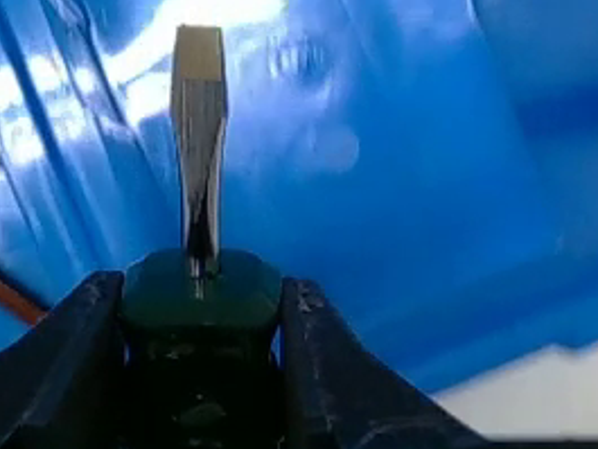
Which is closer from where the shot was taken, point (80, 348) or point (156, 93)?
point (80, 348)

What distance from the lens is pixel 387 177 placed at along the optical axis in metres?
0.309

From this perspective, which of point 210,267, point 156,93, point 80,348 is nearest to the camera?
point 80,348

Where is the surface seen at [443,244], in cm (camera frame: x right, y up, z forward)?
(5.0, -0.7, 31.3)

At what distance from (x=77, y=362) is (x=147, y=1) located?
21.4 cm

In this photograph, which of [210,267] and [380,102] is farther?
[380,102]

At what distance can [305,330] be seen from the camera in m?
0.116

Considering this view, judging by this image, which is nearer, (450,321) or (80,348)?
(80,348)

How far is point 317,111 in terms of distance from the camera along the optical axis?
0.999 feet

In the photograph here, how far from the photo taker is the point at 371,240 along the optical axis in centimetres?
31.0

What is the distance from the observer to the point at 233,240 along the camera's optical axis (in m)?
0.304

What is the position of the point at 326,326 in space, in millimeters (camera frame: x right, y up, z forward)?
(3, -13, 118)

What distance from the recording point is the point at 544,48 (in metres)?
0.271

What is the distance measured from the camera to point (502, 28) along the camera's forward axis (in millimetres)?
293

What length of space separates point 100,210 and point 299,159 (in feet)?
0.405

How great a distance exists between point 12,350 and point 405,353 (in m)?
0.191

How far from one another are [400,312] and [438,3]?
0.353 feet

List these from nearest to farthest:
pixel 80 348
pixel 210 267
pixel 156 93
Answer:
1. pixel 80 348
2. pixel 210 267
3. pixel 156 93

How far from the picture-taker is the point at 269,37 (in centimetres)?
30.1

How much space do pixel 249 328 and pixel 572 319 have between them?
0.170 meters

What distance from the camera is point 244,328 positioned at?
12.3 cm

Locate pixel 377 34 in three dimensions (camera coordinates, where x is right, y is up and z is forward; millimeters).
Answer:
(27, 65, 305)
